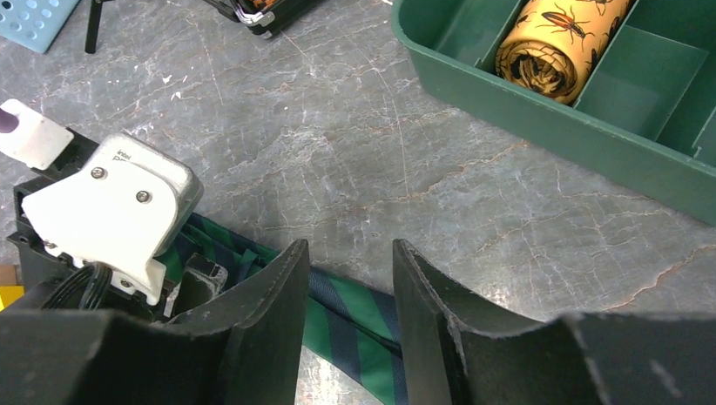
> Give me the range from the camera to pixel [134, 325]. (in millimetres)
36 millimetres from the camera.
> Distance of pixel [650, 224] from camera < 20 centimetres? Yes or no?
no
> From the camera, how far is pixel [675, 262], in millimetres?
The depth is 242 millimetres.
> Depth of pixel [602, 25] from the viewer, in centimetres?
Its depth is about 20.9 centimetres.
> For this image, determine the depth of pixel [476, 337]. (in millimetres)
Its depth is about 48 millimetres.
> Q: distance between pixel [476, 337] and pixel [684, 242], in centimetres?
Around 27.7 centimetres, point to point.
